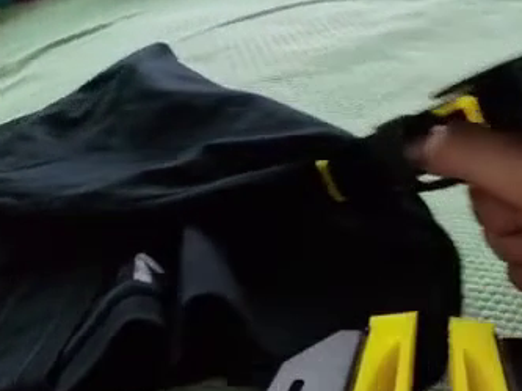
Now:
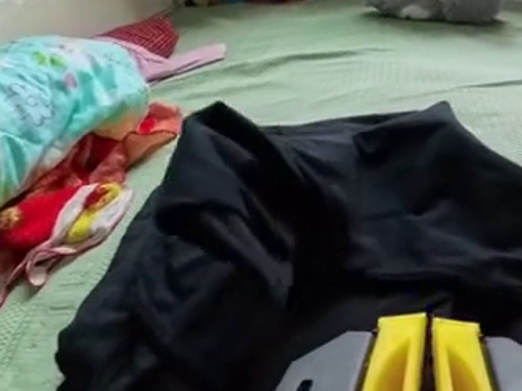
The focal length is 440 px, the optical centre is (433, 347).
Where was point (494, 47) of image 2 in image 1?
out of view
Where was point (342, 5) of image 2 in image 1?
out of view
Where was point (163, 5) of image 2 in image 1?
out of view
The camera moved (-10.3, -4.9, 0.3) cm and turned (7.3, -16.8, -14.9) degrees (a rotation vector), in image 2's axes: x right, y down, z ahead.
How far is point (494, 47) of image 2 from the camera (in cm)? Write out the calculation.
Same point in image 1: out of view, so can't triangulate
Estimated depth ≈ 92.1 cm
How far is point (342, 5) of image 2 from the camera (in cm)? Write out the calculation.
Same point in image 1: out of view, so can't triangulate
Estimated depth ≈ 123.1 cm
